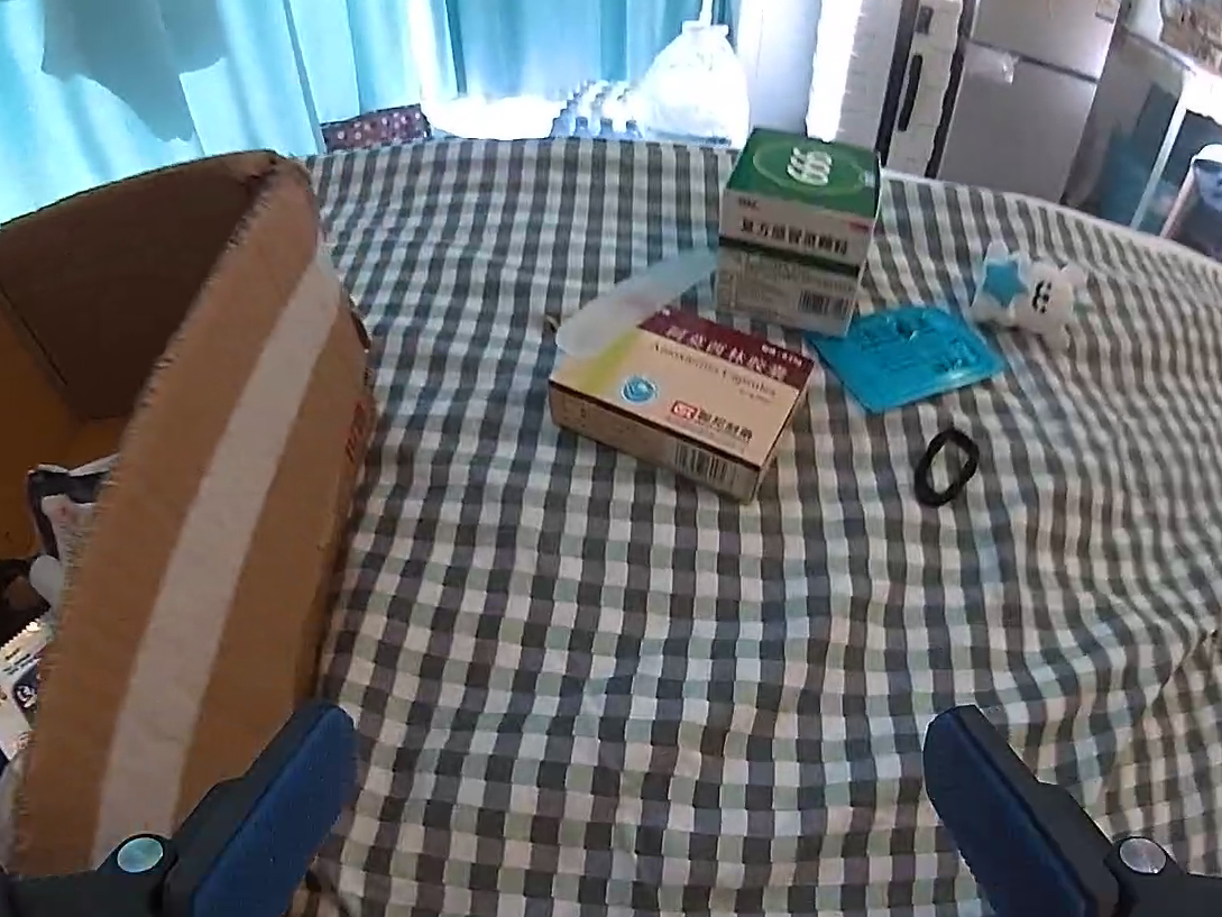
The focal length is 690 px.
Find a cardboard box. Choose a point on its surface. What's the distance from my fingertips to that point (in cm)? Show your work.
Where the fingertips would meet: pixel (637, 692), depth ≈ 13.1 cm
Cardboard box: pixel (687, 394), depth ≈ 30.3 cm
Forward = object depth - fingertip depth = 30.3 - 13.1 = 17.2 cm
Right of the fingertips ≈ 2.2 cm
Down from the fingertips ≈ -8.7 cm
Distance = √(forward² + right² + down²) = √(17.2² + 2.2² + (-8.7)²) = 19.4 cm
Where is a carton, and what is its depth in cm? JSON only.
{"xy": [799, 201], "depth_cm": 30.1}
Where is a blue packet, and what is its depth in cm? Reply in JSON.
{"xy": [911, 352], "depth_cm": 34.7}
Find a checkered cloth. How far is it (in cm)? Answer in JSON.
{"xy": [643, 910], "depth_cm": 20.9}
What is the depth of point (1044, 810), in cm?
7.3
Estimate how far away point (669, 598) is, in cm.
28.2
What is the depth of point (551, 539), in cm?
29.1
